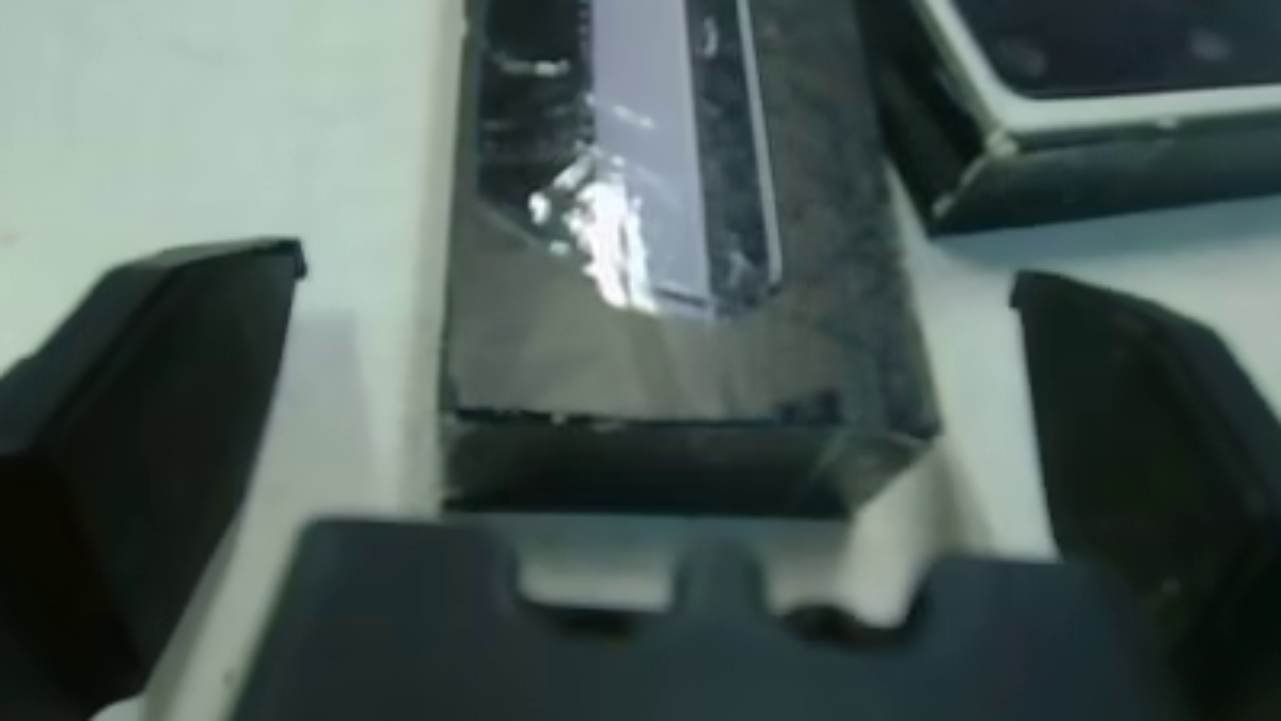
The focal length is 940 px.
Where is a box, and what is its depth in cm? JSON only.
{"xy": [683, 334], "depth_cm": 10.2}
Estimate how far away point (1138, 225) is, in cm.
16.1
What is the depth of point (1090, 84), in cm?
14.4
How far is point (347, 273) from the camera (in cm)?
12.8
